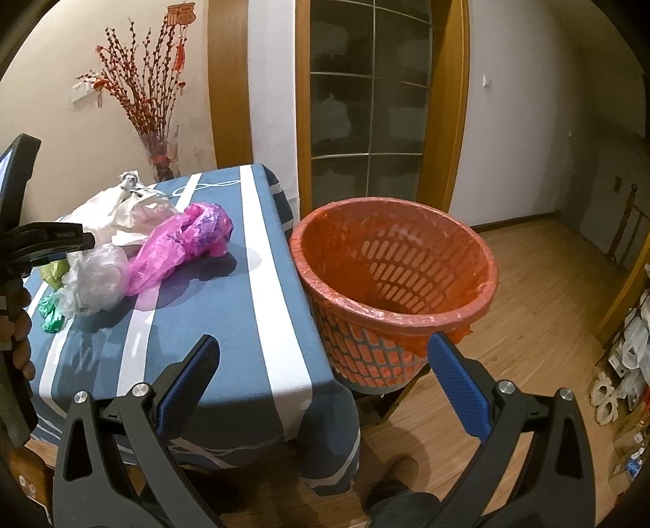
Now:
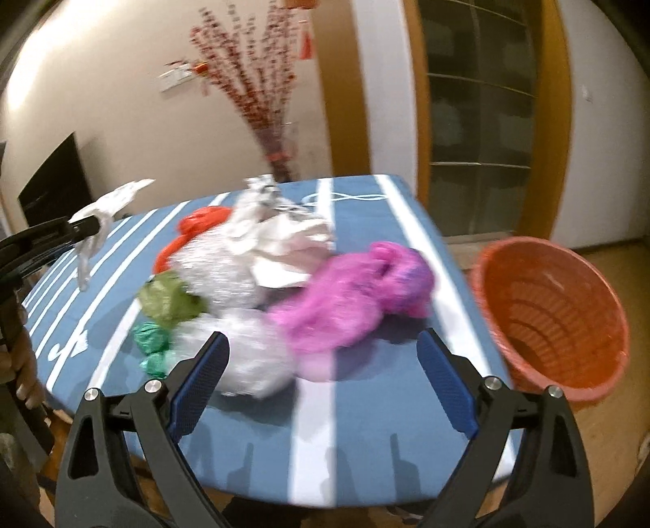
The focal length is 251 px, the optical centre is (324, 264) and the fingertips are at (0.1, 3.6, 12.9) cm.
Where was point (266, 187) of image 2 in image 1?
[126, 175]
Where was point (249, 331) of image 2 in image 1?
[92, 267]
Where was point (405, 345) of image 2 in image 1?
[211, 280]
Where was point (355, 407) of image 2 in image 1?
[165, 324]
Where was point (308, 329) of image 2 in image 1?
[139, 274]
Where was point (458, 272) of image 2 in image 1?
[276, 227]
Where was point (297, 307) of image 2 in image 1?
[135, 259]
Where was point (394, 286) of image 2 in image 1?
[193, 231]
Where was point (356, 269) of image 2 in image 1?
[171, 224]
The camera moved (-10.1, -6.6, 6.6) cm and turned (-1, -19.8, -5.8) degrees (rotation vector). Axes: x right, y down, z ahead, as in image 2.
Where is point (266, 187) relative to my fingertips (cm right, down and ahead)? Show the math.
In image 1: (126, 175)
Lens distortion: too large to triangulate
Estimated depth ~ 27.5 cm
Right of the camera ~ -6.6 cm
Down from the camera ~ -8.9 cm
From the fingertips = (right, down, depth) - fingertips = (-6.6, -8.9, 27.5) - (0.1, 3.6, 12.9) = (-6.7, -12.5, 14.6) cm
Between the fingers? no
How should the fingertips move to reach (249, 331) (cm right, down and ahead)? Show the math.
In image 1: (92, 267)
Lens distortion: too large to triangulate
Estimated depth ~ 16.0 cm
Right of the camera ~ -5.1 cm
Down from the camera ~ 4.5 cm
From the fingertips = (right, down, depth) - fingertips = (-5.1, 4.5, 16.0) - (0.1, 3.6, 12.9) = (-5.2, 0.9, 3.1) cm
Between the fingers? no
